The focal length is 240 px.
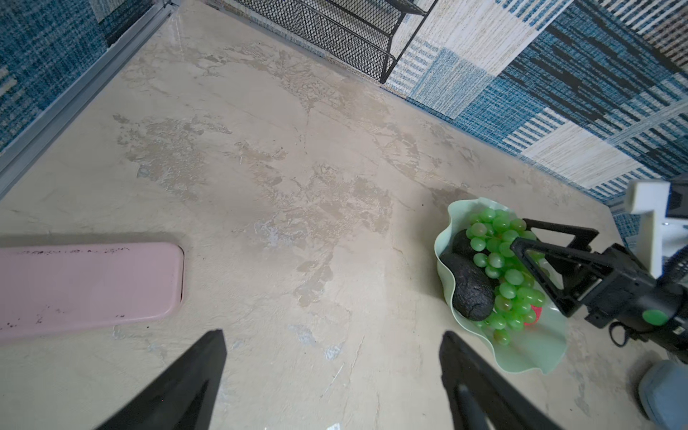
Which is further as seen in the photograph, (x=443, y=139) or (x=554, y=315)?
(x=443, y=139)

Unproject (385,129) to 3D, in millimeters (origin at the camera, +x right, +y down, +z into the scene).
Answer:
(105, -142, 468)

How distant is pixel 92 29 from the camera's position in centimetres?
35.1

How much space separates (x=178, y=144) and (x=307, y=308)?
0.839 ft

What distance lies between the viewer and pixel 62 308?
0.197 m

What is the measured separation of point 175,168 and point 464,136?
57.2 cm

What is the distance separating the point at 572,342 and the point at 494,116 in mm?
443

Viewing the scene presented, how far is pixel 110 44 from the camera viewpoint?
0.389m

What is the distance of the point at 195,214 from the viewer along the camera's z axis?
290 millimetres

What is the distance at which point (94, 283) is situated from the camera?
20.9 cm

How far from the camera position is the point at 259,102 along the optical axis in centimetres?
38.8

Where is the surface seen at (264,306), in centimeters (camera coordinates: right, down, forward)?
(-7.6, 10.6, 27.6)

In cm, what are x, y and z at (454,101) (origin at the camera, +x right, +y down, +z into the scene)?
(28.0, -22.6, 54.6)

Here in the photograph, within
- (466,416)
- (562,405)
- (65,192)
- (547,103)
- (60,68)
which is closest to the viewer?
(466,416)

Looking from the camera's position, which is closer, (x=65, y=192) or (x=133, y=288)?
(x=133, y=288)

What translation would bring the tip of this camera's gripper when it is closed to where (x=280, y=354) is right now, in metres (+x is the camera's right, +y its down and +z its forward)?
(-0.054, 0.099, 0.170)

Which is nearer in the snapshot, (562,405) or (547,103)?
(562,405)

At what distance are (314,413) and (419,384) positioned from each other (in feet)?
0.450

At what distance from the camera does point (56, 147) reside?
0.874 feet

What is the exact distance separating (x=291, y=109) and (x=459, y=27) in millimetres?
337

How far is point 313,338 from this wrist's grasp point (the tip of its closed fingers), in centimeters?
20.9

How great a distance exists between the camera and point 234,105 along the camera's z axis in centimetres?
36.8

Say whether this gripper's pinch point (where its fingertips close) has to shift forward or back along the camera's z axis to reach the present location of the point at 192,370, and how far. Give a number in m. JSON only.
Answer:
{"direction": "back", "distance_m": 0.021}

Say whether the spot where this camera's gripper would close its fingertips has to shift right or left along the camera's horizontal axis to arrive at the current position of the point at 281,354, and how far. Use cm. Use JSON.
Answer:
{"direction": "left", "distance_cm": 5.3}

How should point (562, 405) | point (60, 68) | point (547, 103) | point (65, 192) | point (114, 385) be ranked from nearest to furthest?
point (114, 385) < point (65, 192) < point (60, 68) < point (562, 405) < point (547, 103)

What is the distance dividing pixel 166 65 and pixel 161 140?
126 mm

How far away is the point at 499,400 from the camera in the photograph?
0.064 metres
